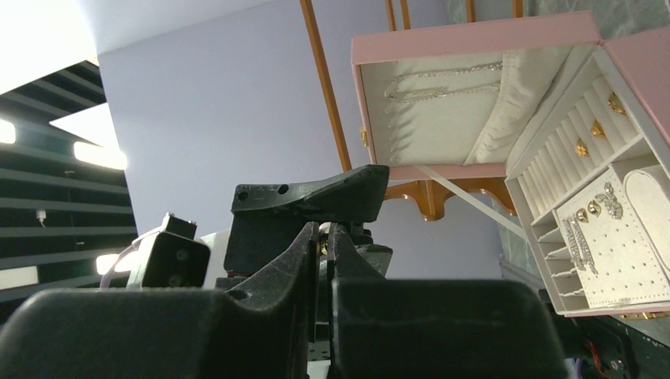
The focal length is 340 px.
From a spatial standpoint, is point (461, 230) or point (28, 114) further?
point (28, 114)

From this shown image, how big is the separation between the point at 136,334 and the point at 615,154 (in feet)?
1.000

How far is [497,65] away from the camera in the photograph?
0.923 ft

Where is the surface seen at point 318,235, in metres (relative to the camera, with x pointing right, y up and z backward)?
(-0.009, -0.018, -0.132)

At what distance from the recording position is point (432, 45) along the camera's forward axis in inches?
9.85

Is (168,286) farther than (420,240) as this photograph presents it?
No

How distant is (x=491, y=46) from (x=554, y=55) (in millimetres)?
60

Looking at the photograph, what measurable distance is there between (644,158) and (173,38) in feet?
3.144

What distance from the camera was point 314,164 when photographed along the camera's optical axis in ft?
2.696

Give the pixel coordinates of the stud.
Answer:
(324, 238)

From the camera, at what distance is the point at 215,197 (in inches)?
33.40

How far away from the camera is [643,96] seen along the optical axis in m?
0.208

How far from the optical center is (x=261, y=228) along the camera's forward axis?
23.8cm

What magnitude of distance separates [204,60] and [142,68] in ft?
0.544

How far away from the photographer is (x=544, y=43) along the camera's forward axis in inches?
9.28

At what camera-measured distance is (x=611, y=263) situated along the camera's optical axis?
0.272 m

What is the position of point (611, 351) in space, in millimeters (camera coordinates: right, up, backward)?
(328, -199, -411)

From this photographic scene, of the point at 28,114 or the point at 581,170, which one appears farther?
the point at 28,114
